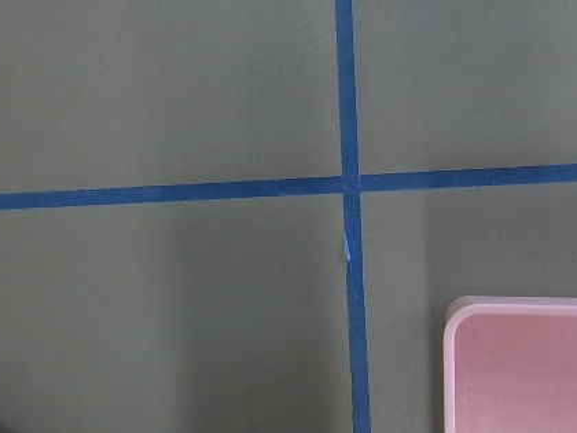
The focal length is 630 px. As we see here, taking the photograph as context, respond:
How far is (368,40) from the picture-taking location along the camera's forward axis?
1.212 ft

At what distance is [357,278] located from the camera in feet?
1.22

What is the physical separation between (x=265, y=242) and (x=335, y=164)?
6.2cm

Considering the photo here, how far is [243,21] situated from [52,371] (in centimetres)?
24.4

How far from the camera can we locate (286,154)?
378 mm

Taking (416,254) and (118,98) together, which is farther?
(118,98)

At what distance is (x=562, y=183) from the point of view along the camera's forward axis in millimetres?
353

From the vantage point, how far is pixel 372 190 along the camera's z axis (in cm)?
37.0

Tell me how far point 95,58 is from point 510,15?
253 mm

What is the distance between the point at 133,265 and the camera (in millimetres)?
393

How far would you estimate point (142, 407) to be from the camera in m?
0.39

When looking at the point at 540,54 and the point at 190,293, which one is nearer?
the point at 540,54

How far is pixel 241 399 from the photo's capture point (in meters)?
0.38

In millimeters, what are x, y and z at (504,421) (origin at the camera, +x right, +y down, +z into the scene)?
(119, 113, 355)

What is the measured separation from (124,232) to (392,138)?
17.2 centimetres

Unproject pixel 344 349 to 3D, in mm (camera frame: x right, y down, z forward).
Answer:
(32, 77, 373)

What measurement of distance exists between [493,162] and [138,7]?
0.24 meters

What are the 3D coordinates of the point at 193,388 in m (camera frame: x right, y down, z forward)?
(-0.056, 0.102, 0.388)

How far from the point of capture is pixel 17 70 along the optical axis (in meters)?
0.40

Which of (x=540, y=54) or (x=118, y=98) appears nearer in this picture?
(x=540, y=54)

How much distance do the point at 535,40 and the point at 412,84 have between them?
7.4cm
